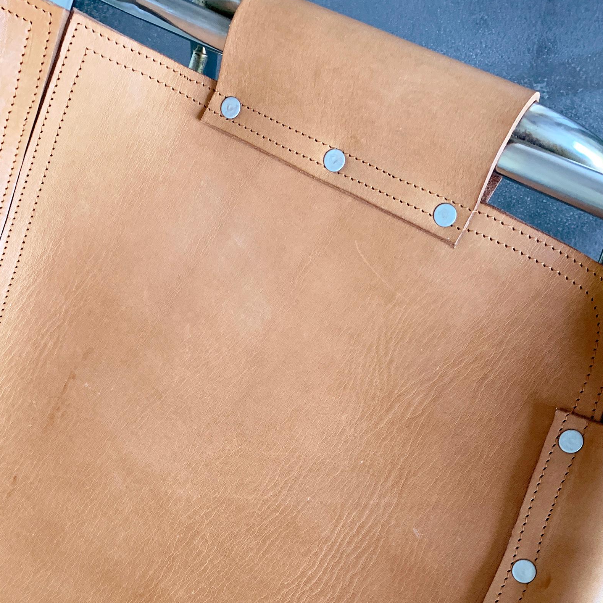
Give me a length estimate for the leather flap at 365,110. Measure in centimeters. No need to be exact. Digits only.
16
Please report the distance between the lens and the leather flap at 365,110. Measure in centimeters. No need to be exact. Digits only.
55
